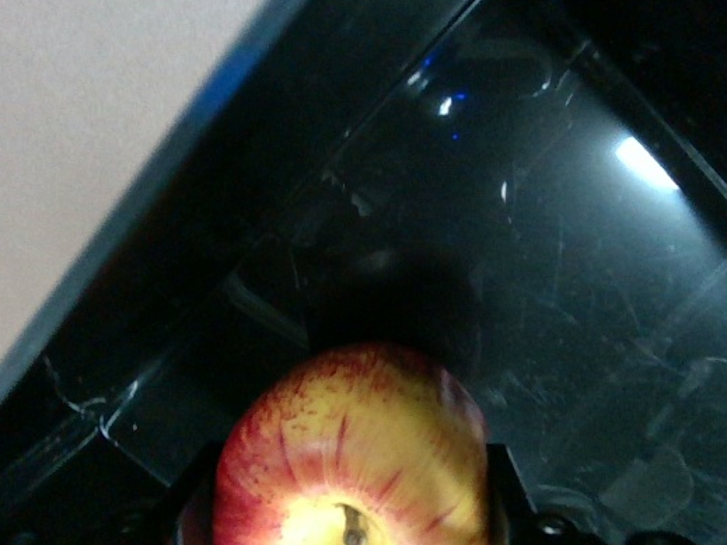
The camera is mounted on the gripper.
Of the two, the surface at x=575, y=308 and the apple near x=350, y=486, which is closest to the camera? Answer in a sentence.
Answer:
Depth-wise, of the surface at x=575, y=308 and the apple near x=350, y=486, the nearer is the apple near x=350, y=486.
Is it the surface at x=568, y=252 or the surface at x=212, y=105 that's farther from the camera? Answer in a sentence.
Answer:
From the camera's viewpoint, the farther of the surface at x=568, y=252 and the surface at x=212, y=105 is the surface at x=568, y=252.
Give me the direct distance from the apple near x=350, y=486 to the surface at x=212, y=105. Roughly is fine. Answer in a sentence.
Answer:
The straight-line distance between the apple near x=350, y=486 and the surface at x=212, y=105 is 9 cm.
What's the camera depth reading for the surface at x=625, y=346? Roughly is fine. Answer in a sentence.
Answer:
The surface at x=625, y=346 appears at a camera distance of 17 cm.
depth from camera for the surface at x=614, y=541
Roughly is fine. Answer in a sentence.
Answer:
In this image, the depth of the surface at x=614, y=541 is roughly 20 cm.
Quick one: depth of the surface at x=647, y=409? Roughly is fine. Tell me briefly.
Answer:
The surface at x=647, y=409 is at a depth of 17 cm.
